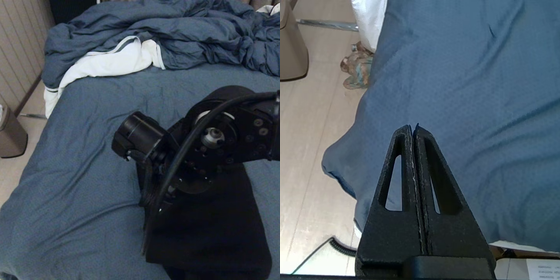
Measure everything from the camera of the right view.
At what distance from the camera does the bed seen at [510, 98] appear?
Approximately 0.405 m.

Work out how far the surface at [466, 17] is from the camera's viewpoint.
Depth: 0.492 m.

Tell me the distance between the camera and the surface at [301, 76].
Looks like 1.278 m.

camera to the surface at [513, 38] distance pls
0.471 m or so.

